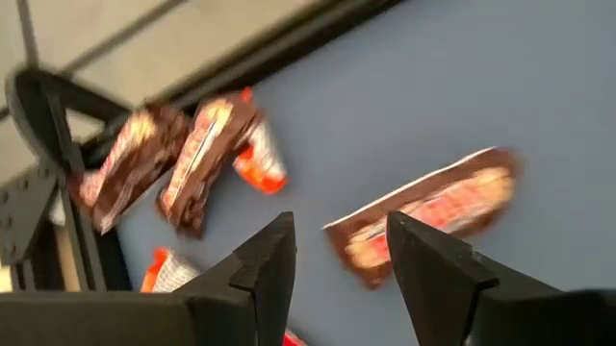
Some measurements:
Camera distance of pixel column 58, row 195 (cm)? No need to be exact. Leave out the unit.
21
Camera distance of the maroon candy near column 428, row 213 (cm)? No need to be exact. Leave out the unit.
14
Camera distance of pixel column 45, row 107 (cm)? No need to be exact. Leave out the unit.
21
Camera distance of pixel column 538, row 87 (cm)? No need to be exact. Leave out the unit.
16
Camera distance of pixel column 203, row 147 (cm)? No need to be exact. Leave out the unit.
17
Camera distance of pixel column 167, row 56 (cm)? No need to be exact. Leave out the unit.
127
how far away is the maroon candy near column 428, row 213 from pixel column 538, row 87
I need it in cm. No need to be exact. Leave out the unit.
9
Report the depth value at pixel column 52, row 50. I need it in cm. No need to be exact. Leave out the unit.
146
